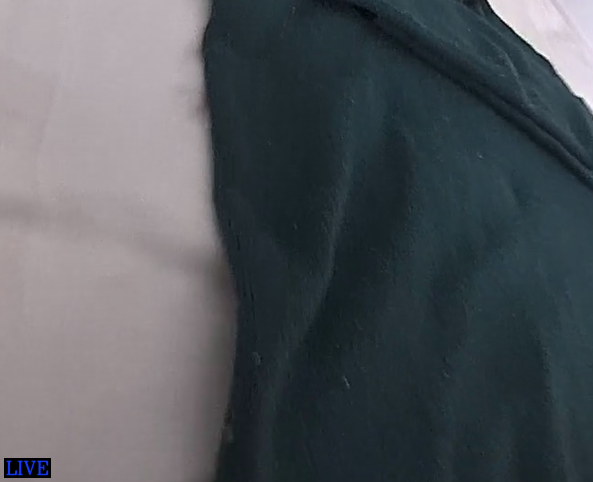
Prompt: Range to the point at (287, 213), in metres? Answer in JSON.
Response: {"answer_m": 0.216}

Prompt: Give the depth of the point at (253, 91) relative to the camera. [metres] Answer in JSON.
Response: {"answer_m": 0.246}

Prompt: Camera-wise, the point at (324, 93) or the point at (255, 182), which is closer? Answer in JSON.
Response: {"answer": "point at (255, 182)"}

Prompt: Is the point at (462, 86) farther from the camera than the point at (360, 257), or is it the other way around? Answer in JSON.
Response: {"answer": "point at (462, 86)"}

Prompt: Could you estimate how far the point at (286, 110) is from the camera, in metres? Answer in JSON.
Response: {"answer_m": 0.248}

